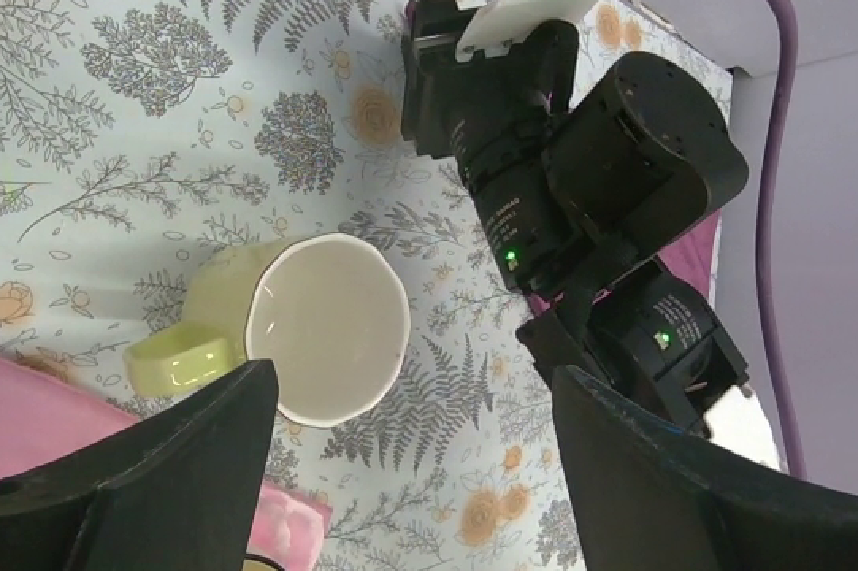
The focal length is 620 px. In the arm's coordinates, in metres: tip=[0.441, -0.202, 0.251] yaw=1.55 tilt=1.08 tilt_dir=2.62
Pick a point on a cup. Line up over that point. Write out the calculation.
Cup: at (319, 303)
Spot straight below the gripper: (195, 347)
Error right in the image ≈ 0.079 m
Error up in the image ≈ 0.018 m
Image right, in the arm's axes = (cos(yaw), sin(yaw)) = (cos(1.55), sin(1.55)) = (0.021, 1.000)
Image up, in the arm's axes = (-sin(yaw), cos(yaw)) = (-1.000, 0.021)
Move = error right · image right + error up · image up = 0.079 · (0.021, 1.000) + 0.018 · (-1.000, 0.021) = (-0.016, 0.079) m
New position = tip + move = (0.441, -0.202) + (-0.016, 0.079) = (0.425, -0.123) m
Distance to move = √((-0.016)² + 0.079²) = 0.081 m
Already lined up (within 0.02 m)? 0.081 ≥ 0.02, so no
